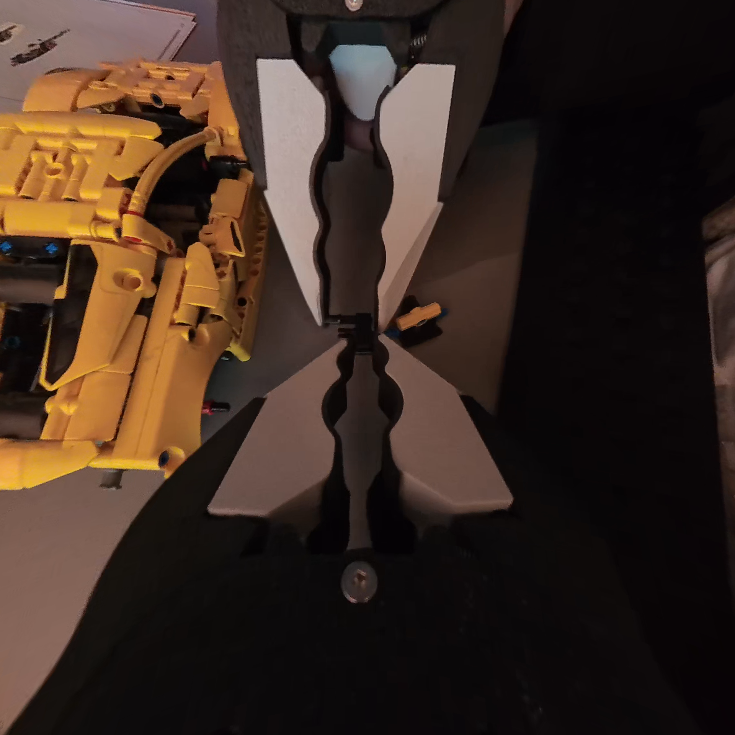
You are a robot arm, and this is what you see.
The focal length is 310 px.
Q: I need to know which is nearer the camera, the point at column 361, row 87 or the point at column 196, row 157.
A: point at column 361, row 87
Q: I need to know which is nearer the camera, the point at column 314, row 433 or the point at column 51, row 82.
A: point at column 314, row 433
Q: What is the distance between the camera and the point at column 46, row 123? Give it in cm.
A: 12.5
Q: What's the z-distance of the point at column 156, row 422 from the camera? Give it in cm.
A: 11.0
Q: what is distance of the point at column 22, row 290 to the camera
Give it in cm.
A: 10.9
Q: The point at column 314, row 433 to the point at column 46, row 123, how far? Give it in cm.
A: 16.9
